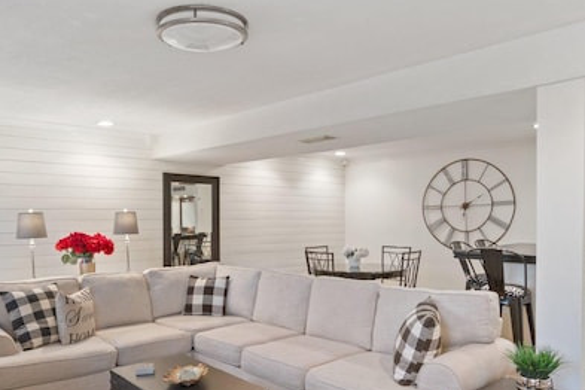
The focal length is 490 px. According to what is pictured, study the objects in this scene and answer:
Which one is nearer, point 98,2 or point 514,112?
point 98,2

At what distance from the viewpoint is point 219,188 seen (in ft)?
22.2

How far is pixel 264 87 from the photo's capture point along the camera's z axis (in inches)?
158

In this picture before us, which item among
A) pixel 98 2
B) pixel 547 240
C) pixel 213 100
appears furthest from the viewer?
pixel 213 100

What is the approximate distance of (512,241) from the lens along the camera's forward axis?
23.1 ft

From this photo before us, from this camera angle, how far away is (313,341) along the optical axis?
367 cm

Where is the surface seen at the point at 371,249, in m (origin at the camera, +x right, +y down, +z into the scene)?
(1.35, 0.95, 8.51)

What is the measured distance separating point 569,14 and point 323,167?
588 centimetres

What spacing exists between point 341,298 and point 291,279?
25.8 inches

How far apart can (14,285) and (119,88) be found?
182cm

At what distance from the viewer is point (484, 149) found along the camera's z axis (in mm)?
7340

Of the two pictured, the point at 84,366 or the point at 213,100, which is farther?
the point at 213,100

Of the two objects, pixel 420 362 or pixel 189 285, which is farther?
pixel 189 285

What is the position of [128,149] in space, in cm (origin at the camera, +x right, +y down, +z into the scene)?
(-198, -54, 583)

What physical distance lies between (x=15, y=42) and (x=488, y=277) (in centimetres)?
392

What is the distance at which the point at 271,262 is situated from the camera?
7.43m

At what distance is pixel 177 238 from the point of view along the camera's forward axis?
6236 millimetres

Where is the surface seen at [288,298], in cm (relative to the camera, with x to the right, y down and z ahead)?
(-4, 90, 420)

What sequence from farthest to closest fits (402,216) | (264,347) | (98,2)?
(402,216)
(264,347)
(98,2)

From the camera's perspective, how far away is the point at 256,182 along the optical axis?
726 centimetres

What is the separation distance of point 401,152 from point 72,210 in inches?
195

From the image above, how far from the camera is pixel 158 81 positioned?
12.4 ft

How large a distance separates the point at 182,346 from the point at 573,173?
3.10m
